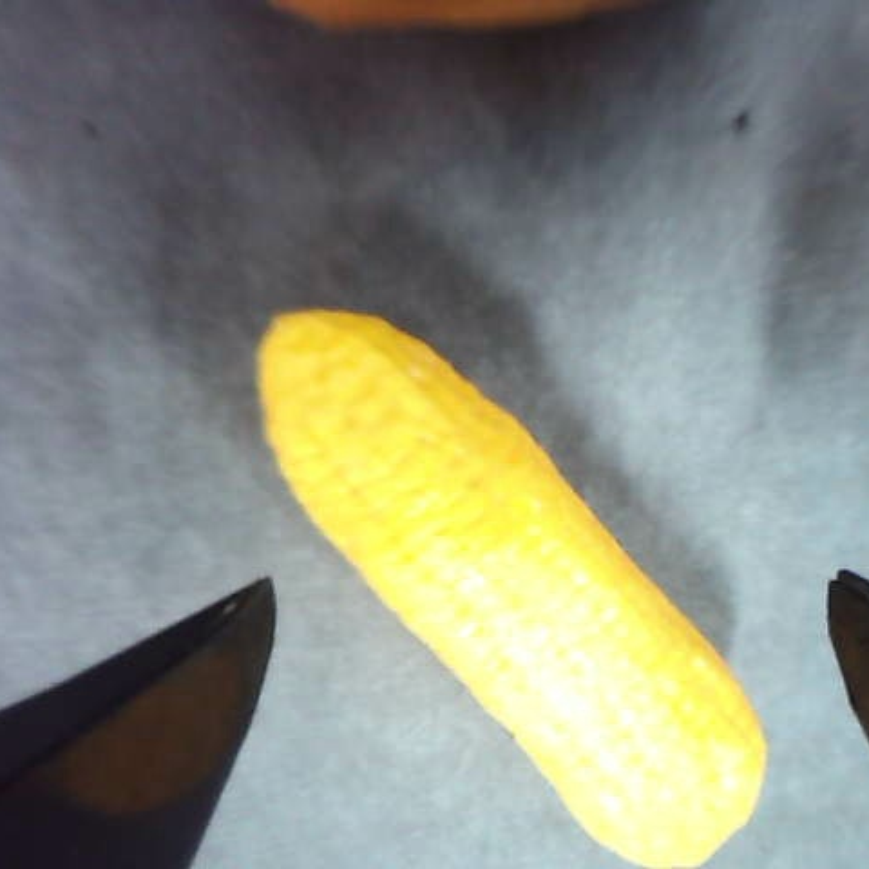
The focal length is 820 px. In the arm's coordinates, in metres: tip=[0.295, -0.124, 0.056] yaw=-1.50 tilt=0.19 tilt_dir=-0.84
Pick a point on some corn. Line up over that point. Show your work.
Corn: at (507, 580)
Going straight down, the gripper lands at: (546, 577)
Gap right in the picture ≈ -0.007 m
Gap up in the picture ≈ 0.000 m
Picture right, in the arm's axes = (cos(yaw), sin(yaw)) = (cos(-1.50), sin(-1.50)) = (0.071, -0.997)
Picture up, in the arm's axes = (-sin(yaw), cos(yaw)) = (0.997, 0.071)
Move = gap right × picture right + gap up × picture up = -0.007 × (0.071, -0.997) + 0.000 × (0.997, 0.071) = (0.000, 0.007) m
Goal = tip + move = (0.295, -0.124) + (0.000, 0.007) = (0.295, -0.117) m
Distance to move = √(0.000² + 0.007²) = 0.007 m
Lined up already (within 0.02 m)? 0.007 < 0.02, so yes
